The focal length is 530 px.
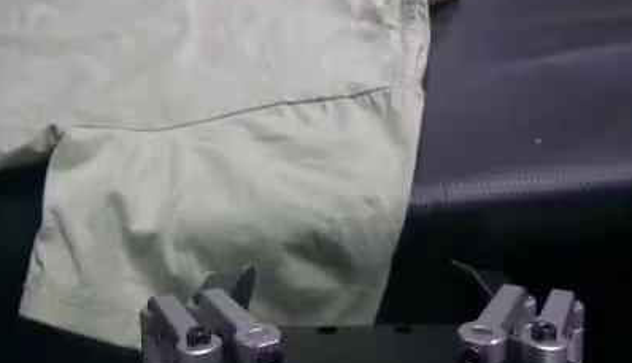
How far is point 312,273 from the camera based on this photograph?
238mm

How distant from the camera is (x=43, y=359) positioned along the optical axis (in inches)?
11.27

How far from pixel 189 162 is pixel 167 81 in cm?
8.1

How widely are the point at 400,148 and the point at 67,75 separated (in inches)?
8.81

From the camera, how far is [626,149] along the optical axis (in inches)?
9.57

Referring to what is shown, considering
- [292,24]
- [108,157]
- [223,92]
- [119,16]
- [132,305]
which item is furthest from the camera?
[119,16]

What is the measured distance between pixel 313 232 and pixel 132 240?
0.271ft

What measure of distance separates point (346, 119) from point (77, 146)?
0.139 meters

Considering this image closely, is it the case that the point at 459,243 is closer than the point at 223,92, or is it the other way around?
the point at 459,243

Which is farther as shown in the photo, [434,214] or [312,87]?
[312,87]

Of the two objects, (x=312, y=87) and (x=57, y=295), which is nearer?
(x=57, y=295)

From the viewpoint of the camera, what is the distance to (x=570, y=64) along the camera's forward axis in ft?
0.940

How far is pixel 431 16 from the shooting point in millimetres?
337

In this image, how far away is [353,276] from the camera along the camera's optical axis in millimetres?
237

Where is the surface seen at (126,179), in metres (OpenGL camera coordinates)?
(-0.092, 0.001, -0.257)

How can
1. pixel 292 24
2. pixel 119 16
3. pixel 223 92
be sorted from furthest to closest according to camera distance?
pixel 119 16 > pixel 292 24 > pixel 223 92

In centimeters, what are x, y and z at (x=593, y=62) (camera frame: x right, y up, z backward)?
(15.5, 6.7, -28.5)

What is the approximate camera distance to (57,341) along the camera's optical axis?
27.7 cm

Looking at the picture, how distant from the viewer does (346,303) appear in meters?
0.240

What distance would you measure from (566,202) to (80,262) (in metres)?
0.223

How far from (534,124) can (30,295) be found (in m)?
0.253

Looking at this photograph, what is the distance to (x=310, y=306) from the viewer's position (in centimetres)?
24.1

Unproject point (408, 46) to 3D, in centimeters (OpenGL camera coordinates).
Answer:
(5.3, 7.8, -29.6)
